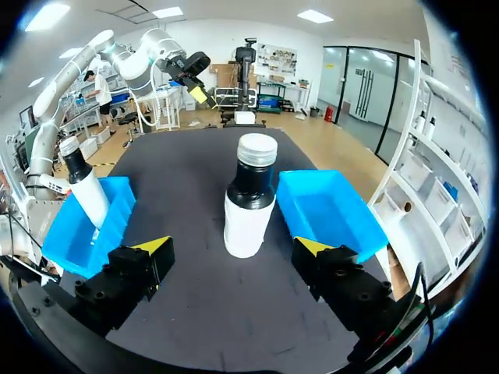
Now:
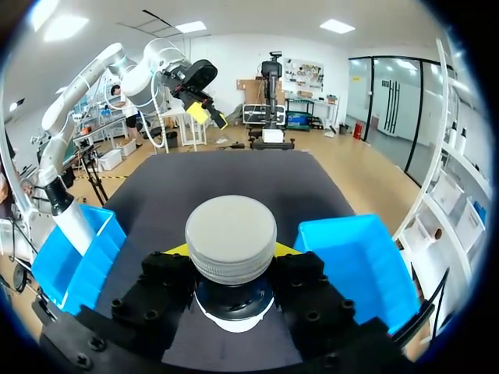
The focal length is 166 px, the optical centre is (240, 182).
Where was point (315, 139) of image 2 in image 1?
[286, 121]
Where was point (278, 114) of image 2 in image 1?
[250, 97]
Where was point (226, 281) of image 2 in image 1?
[259, 169]
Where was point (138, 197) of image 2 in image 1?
[137, 169]
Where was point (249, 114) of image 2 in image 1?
[221, 97]
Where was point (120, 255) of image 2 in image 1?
[133, 217]
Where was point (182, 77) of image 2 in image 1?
[182, 65]
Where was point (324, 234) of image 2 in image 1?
[299, 183]
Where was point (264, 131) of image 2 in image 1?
[236, 113]
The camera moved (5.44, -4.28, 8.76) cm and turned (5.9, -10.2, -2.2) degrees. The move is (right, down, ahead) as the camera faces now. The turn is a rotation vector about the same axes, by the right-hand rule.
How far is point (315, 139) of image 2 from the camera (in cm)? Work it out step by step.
In image 1: (286, 121)
Lens distortion: too large to triangulate
Estimated depth ≈ 310.9 cm
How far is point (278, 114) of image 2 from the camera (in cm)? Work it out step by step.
In image 1: (250, 97)
Lens distortion: too large to triangulate
Estimated depth ≈ 325.3 cm
